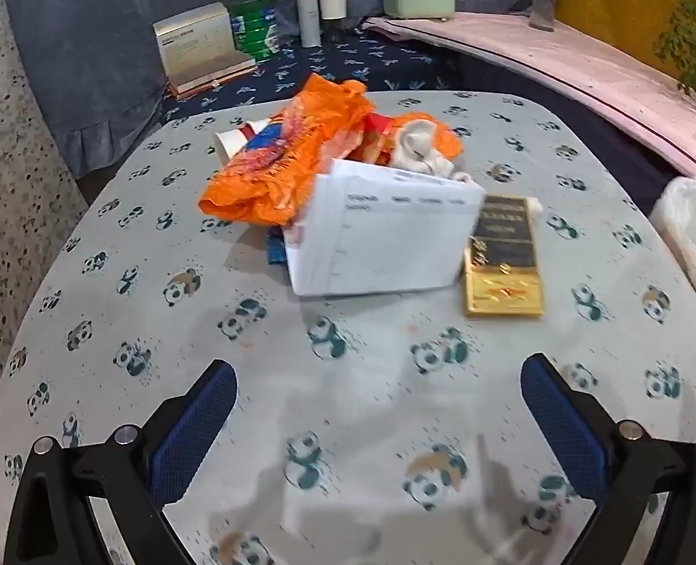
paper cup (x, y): column 233, row 139
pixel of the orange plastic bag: column 284, row 162
